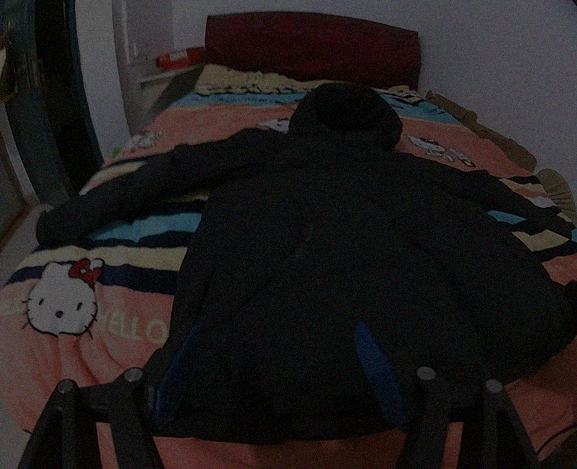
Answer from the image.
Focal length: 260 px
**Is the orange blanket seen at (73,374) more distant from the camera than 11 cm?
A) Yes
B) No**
A

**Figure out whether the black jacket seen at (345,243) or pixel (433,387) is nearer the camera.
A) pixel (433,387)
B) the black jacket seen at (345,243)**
A

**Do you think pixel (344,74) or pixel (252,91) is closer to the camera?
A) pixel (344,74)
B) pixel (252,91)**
B

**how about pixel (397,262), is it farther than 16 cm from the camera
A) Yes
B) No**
A

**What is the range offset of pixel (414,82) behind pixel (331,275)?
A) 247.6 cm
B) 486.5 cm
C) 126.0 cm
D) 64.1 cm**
C

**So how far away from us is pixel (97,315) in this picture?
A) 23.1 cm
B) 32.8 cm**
A

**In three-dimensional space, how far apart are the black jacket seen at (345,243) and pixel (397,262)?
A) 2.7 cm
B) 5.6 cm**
B

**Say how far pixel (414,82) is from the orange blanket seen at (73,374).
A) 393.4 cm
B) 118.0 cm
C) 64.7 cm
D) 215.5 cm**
D

